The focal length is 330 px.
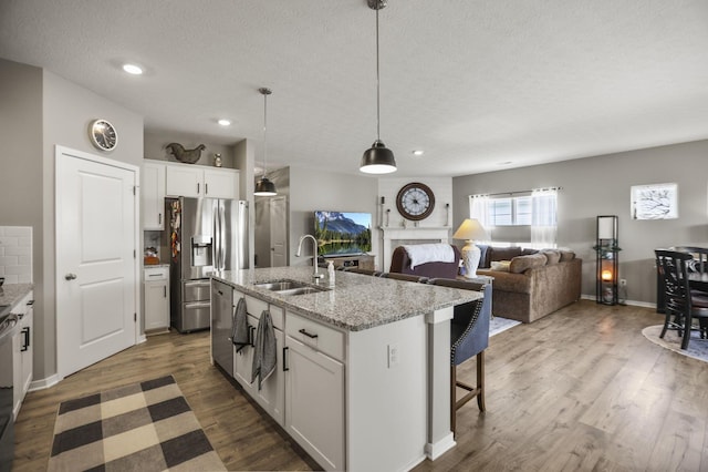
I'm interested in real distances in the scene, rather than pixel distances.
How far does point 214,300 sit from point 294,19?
94.9 inches

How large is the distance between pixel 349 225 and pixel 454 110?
3.86 m

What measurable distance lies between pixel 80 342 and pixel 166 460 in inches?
75.3

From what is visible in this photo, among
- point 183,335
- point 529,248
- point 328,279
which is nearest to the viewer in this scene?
point 328,279

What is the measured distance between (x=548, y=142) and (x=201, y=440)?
5.50 metres

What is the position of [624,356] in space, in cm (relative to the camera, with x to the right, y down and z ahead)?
(272, 121, 335)

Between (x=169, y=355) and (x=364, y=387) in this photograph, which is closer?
(x=364, y=387)

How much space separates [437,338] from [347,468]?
779 mm

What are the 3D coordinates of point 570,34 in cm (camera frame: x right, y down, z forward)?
(144, -134, 222)

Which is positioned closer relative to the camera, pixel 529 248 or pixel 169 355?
pixel 169 355

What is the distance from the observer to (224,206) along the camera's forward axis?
4.32m

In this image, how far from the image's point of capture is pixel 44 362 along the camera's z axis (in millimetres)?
2775

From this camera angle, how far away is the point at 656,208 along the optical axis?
5348 mm

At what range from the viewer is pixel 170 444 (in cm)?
202

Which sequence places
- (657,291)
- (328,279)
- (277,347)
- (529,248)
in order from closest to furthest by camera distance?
(277,347) < (328,279) < (657,291) < (529,248)

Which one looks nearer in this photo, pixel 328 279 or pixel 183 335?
pixel 328 279

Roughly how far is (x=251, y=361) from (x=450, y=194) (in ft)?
22.7

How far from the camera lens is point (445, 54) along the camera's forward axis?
2.49 metres

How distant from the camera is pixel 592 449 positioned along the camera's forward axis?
76.9 inches

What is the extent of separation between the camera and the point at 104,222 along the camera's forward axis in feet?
10.9

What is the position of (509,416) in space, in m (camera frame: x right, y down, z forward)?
(1.08, 1.25, 2.31)

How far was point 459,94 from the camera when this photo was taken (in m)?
3.23

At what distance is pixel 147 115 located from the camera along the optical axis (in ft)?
12.4
